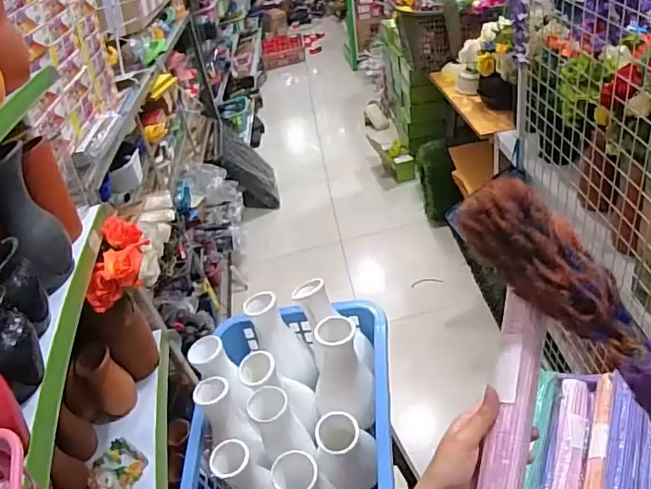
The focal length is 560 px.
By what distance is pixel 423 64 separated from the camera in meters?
2.278

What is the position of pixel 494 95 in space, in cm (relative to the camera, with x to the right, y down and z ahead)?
(53.9, -51.5, 178.7)

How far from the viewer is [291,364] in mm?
906

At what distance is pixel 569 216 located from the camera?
1.329 m

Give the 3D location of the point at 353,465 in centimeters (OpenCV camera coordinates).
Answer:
(3.0, 30.7, 74.4)

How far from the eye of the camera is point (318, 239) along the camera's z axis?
8.502 feet

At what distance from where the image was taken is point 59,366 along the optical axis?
81.8 cm

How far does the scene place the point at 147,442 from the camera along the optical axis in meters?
1.136

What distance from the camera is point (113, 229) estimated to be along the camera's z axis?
3.817ft

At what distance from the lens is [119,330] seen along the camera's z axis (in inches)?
46.45

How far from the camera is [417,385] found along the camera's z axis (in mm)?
1984

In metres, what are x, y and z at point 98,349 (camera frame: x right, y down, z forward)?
(-0.522, 0.204, 1.169)
